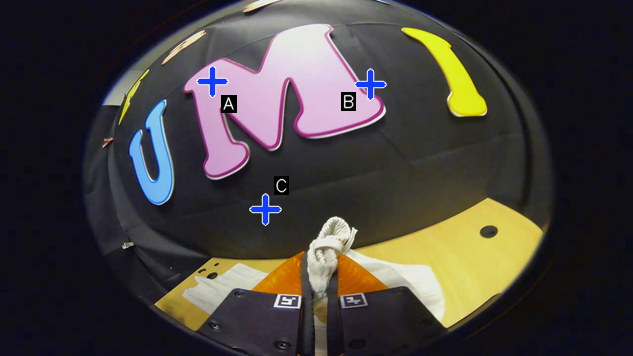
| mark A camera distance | 24.8 cm |
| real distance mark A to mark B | 37.3 cm |
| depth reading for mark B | 25.2 cm |
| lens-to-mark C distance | 39.8 cm |
